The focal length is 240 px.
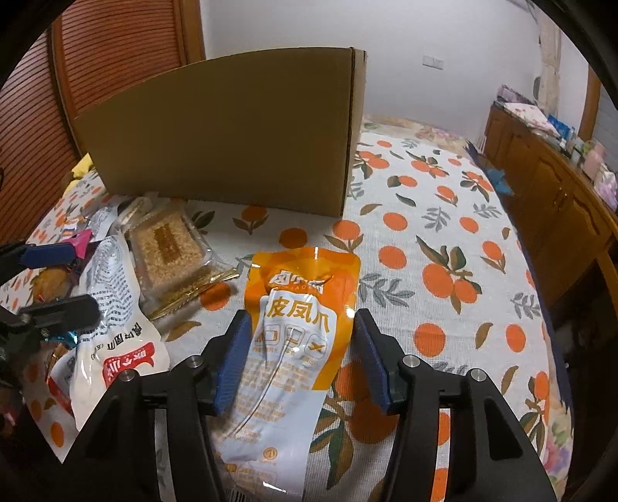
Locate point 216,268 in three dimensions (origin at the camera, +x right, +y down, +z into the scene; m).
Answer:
(-0.053, 0.008, 0.141)

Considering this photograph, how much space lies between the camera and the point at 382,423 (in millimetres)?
89

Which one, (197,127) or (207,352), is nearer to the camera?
(207,352)

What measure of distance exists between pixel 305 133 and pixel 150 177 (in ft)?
0.543

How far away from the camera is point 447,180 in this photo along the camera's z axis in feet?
0.727

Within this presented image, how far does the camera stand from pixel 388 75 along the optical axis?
140.1 centimetres

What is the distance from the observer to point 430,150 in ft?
0.899

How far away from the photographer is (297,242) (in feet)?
0.545

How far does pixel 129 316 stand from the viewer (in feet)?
0.328

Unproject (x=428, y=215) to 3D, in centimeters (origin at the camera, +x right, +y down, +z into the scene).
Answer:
(10.8, -3.5, 18.2)

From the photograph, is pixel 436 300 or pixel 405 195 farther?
pixel 405 195

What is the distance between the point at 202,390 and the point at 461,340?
13.6 centimetres

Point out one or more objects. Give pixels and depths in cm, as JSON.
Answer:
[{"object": "box", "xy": [220, 135], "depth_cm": 14.4}, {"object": "orange pouch", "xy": [297, 340], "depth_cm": 10.1}, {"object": "cloth", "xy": [444, 239], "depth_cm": 16.3}]

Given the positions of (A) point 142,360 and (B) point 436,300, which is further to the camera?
(B) point 436,300

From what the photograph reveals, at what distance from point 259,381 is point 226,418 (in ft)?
0.079

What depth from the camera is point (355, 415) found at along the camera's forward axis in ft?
0.305

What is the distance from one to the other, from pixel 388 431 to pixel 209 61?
0.733ft

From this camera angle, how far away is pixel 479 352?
0.105m
